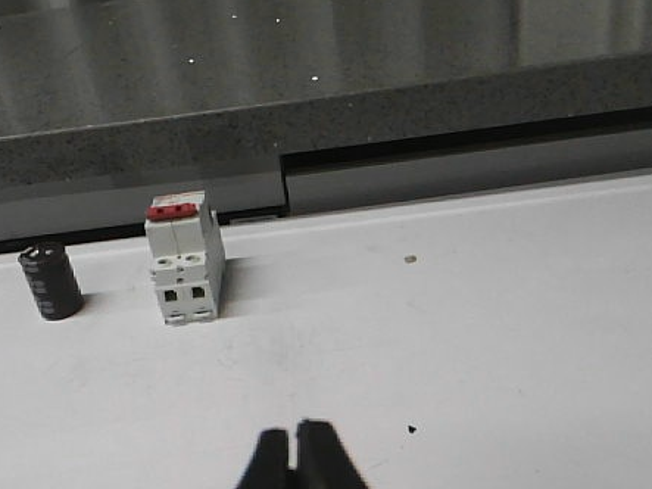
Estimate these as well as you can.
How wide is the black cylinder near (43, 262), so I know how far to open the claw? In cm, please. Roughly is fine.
3 cm or so.
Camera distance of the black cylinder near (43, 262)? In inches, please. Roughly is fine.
Estimated at 18 in.
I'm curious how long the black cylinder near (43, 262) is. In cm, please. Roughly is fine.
It's about 5 cm long.
